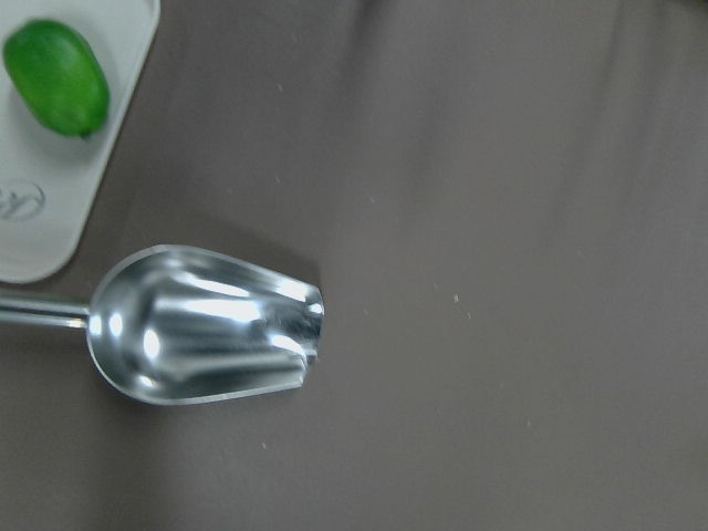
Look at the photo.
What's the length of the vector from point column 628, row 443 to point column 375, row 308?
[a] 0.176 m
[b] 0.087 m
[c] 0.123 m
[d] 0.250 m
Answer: [d]
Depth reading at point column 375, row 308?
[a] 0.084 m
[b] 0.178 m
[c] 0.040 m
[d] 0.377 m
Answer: [d]
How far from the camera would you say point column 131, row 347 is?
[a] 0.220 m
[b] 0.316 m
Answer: [b]
